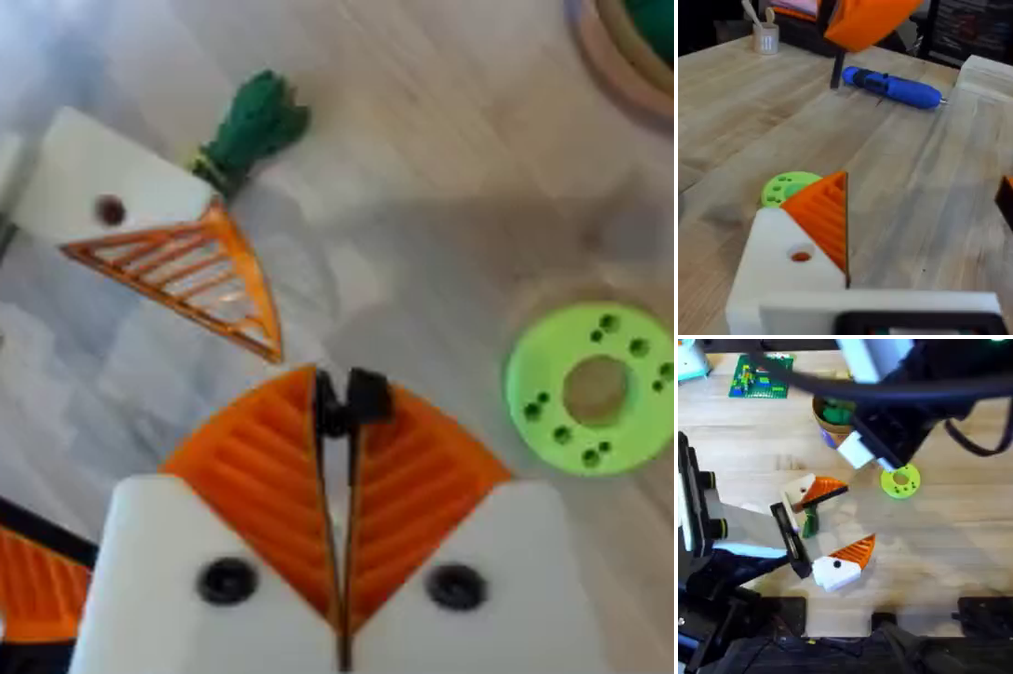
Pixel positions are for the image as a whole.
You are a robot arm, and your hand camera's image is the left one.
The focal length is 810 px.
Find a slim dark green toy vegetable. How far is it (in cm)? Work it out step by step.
Position in the image: (253, 122)
Opposite edges: (226, 113), (270, 156)
Apparent span = √((270 - 226)² + (156 - 113)²) = 62 px
Real span ≈ 2.9 cm
Depth = focal length · real span / apparent span = 810 · 2.9 / 62 = 37.9 cm
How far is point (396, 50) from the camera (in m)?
0.405
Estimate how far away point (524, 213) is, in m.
0.414
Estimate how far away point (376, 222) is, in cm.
41.9
